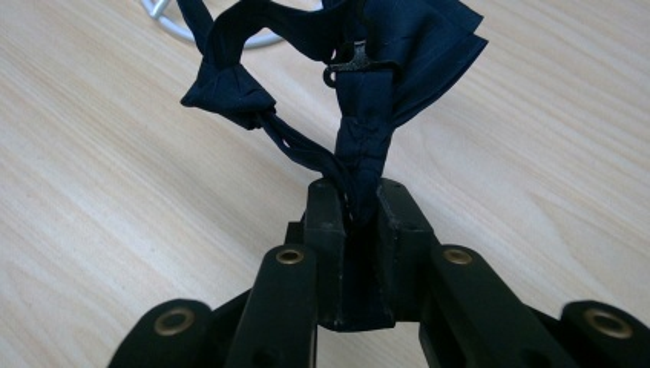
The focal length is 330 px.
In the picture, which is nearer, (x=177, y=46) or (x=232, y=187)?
(x=232, y=187)

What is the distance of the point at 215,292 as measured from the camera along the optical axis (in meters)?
0.164

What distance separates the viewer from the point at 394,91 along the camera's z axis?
3.37 inches

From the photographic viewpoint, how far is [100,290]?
0.163 m

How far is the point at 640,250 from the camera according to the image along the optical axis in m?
0.173

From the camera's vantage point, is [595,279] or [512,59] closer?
[595,279]

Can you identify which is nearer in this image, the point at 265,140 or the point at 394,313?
the point at 394,313

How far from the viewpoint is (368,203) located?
9.1cm

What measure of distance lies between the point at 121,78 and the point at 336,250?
7.50 inches

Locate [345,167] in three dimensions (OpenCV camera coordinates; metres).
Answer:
(0.006, -0.004, 0.091)

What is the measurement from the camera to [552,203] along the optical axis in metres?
0.179

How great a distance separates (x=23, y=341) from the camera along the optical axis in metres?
0.157

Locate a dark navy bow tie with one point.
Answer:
[345,69]

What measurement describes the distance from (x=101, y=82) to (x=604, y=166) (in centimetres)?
29.4

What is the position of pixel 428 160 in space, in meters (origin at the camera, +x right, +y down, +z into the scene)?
(0.058, -0.013, 0.185)

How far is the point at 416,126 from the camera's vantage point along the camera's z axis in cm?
19.0

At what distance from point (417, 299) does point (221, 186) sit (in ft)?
0.431

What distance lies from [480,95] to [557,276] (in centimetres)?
10.6
